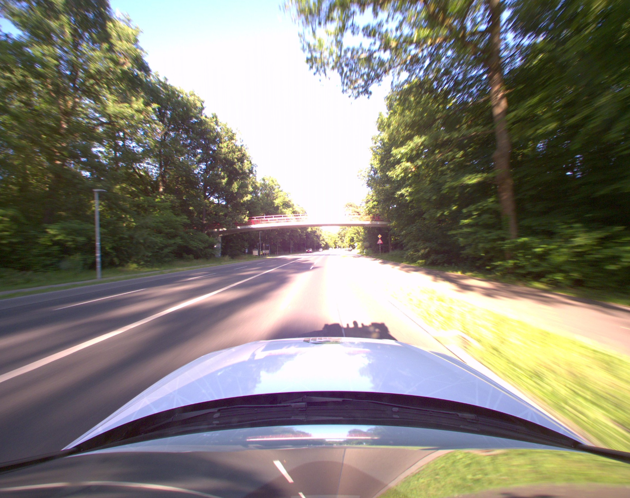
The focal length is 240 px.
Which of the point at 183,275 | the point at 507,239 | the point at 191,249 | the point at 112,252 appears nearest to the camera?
the point at 507,239

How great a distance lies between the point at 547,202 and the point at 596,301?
17.0 feet

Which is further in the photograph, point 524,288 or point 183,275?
point 183,275

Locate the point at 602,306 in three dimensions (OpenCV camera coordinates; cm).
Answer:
(656, 136, 547)

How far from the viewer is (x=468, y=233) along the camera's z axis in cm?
1146

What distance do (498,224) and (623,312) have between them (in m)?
5.76

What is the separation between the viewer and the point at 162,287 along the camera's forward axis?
379 inches

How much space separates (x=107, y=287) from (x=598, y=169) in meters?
19.7

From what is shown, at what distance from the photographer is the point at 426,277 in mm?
11522

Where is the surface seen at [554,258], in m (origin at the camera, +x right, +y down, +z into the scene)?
(7.52, 0.33, 7.55)

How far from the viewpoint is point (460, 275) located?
11.6 m

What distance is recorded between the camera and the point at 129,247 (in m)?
20.0

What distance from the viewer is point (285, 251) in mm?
75388

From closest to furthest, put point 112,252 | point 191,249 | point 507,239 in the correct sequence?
point 507,239 < point 112,252 < point 191,249

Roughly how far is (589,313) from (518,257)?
417cm

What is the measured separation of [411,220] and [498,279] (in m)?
12.9

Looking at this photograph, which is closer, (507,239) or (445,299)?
(445,299)

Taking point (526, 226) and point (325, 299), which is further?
point (526, 226)

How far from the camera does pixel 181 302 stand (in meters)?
6.98

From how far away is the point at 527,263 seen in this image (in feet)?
27.8

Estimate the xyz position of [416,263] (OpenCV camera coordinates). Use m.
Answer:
(7.73, 1.29, 18.83)

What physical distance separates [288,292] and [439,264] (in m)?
13.1

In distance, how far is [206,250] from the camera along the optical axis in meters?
30.9
